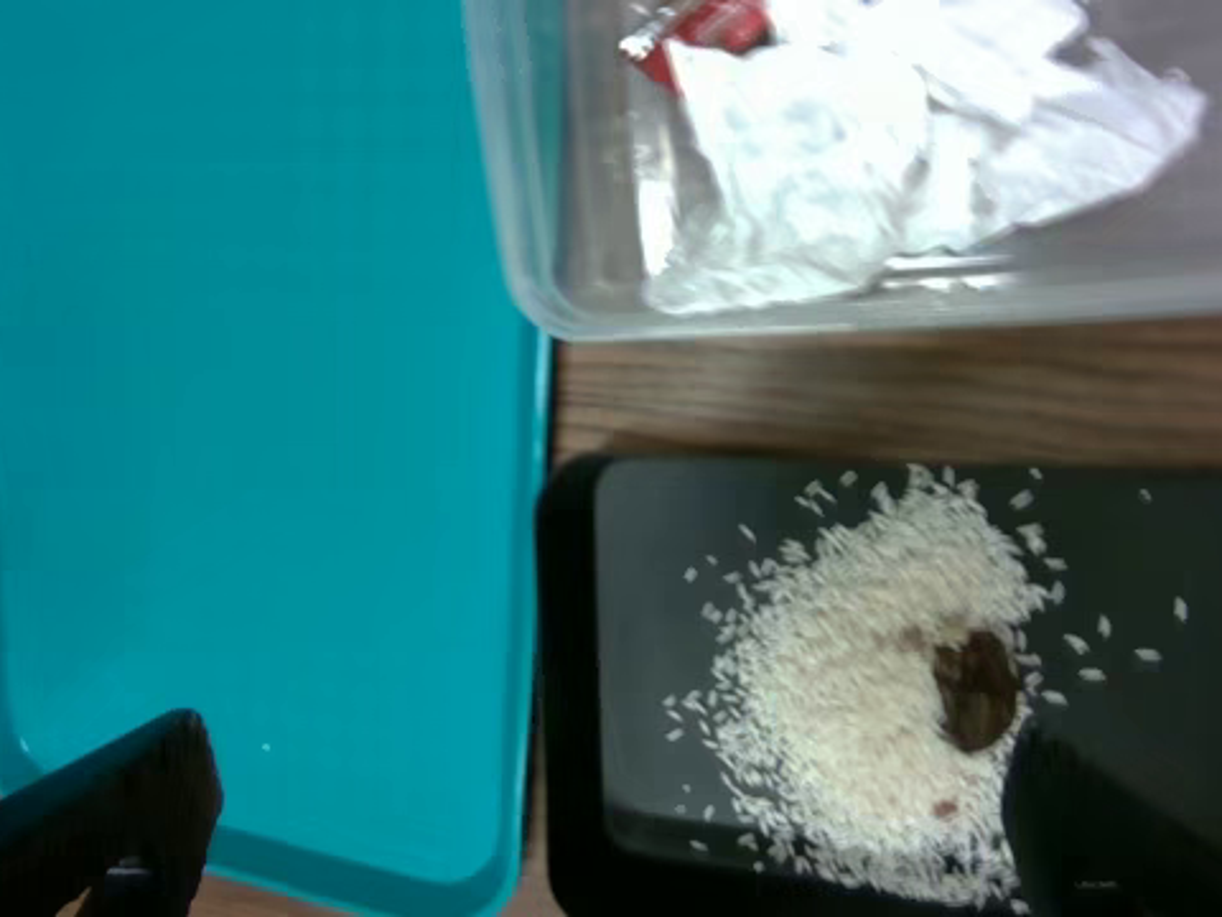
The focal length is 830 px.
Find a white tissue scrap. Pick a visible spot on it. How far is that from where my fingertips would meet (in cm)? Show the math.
Where the fingertips would meet: at (604, 759), depth: about 9.5 cm
White tissue scrap: at (905, 136), depth: about 22.4 cm
Ahead = object depth - fingertip depth = 22.4 - 9.5 = 12.9 cm
Right of the fingertips: about 8.1 cm
Down from the fingertips: about -12.2 cm
Total distance = sqrt(ahead^2 + right^2 + down^2) = sqrt(12.9^2 + 8.1^2 + (-12.2)^2) = 19.5 cm
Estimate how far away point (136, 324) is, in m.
0.36
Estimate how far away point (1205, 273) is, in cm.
25.0
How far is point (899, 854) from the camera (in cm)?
30.9
